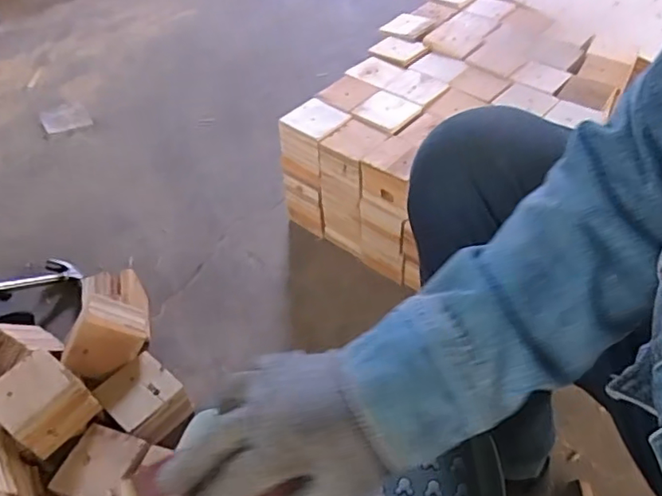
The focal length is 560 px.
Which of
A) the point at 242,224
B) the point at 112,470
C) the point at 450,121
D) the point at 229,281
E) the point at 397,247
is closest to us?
the point at 450,121

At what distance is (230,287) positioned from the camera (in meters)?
1.035

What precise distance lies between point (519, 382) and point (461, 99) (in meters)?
0.739

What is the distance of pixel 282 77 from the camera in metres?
1.520

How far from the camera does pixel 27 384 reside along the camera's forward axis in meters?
0.749

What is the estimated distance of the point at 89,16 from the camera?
1.722m

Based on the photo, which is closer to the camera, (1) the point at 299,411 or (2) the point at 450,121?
(1) the point at 299,411

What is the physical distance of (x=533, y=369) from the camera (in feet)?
1.129

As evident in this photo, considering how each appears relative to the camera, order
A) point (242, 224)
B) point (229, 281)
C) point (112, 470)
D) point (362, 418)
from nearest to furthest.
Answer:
point (362, 418)
point (112, 470)
point (229, 281)
point (242, 224)

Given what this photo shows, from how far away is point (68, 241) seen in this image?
1.114 m

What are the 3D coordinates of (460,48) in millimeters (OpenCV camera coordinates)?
(258, -396, 1108)

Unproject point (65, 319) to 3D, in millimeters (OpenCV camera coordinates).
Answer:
(-440, 120, 988)

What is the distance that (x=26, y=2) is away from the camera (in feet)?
5.841

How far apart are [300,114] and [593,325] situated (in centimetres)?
71.3

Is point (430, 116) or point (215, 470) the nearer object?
point (215, 470)

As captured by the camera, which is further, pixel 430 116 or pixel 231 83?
pixel 231 83

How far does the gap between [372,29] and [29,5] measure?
1022 mm

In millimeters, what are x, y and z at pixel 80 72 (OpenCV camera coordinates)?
(-660, -466, 1575)

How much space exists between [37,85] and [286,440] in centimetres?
150.7

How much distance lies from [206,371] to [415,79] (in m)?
0.626

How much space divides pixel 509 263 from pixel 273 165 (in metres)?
0.971

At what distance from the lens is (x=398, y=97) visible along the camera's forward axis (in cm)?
98.9

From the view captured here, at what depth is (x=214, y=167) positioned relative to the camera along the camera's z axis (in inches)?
50.90
